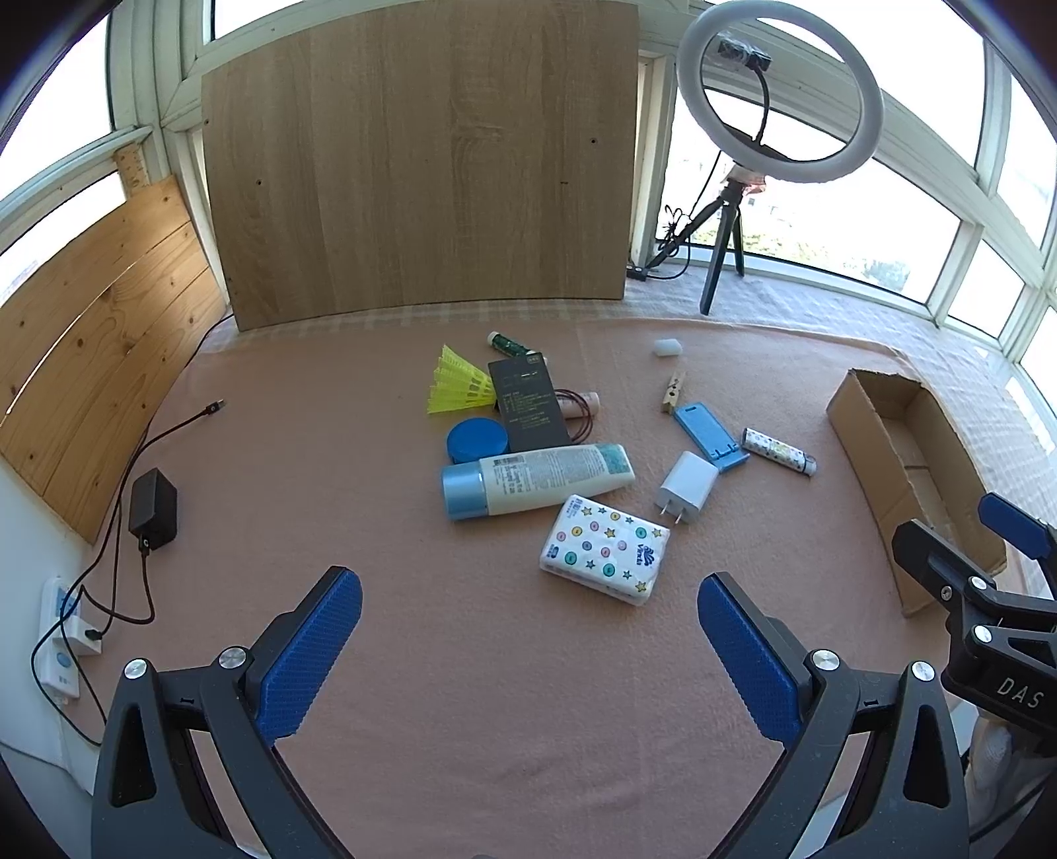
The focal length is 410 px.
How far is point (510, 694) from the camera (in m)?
0.218
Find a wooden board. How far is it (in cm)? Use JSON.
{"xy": [435, 150], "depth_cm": 35.7}
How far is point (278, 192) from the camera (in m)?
0.355
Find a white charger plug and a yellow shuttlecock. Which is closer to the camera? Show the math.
White charger plug: pixel (684, 490), depth: about 28.6 cm
Yellow shuttlecock: pixel (460, 386), depth: about 33.3 cm
Comparison: 28.6 < 33.3
Answer: white charger plug
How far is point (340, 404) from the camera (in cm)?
37.1
